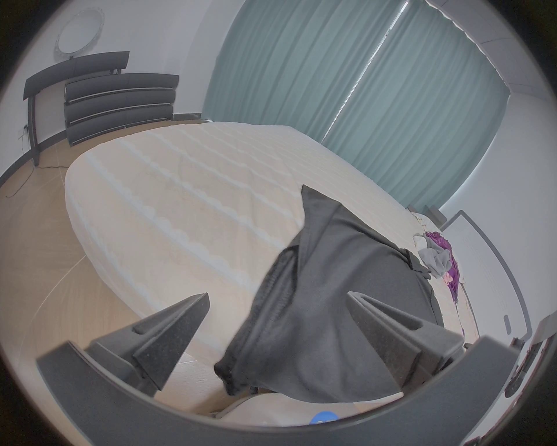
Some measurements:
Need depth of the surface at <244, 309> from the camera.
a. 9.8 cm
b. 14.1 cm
b.
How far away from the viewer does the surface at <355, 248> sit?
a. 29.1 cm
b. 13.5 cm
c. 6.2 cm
a.
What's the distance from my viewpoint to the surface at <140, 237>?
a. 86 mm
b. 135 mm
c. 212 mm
b.
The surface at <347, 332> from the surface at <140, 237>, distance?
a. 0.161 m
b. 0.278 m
b.
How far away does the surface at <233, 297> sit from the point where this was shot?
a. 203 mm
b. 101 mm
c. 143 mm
c.
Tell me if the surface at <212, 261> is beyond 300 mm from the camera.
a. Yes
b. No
b.
